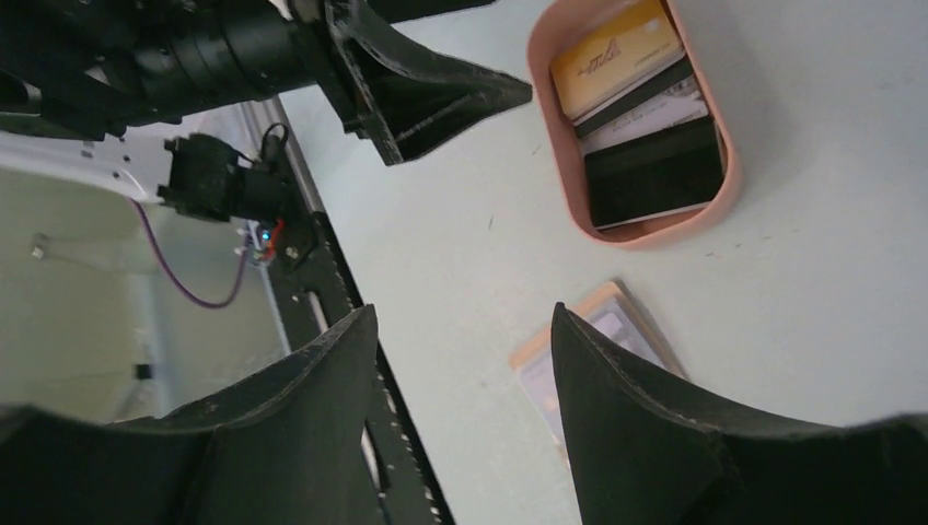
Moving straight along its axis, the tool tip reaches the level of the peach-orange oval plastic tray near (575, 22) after 0.27 m.
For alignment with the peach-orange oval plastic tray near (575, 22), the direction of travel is right.
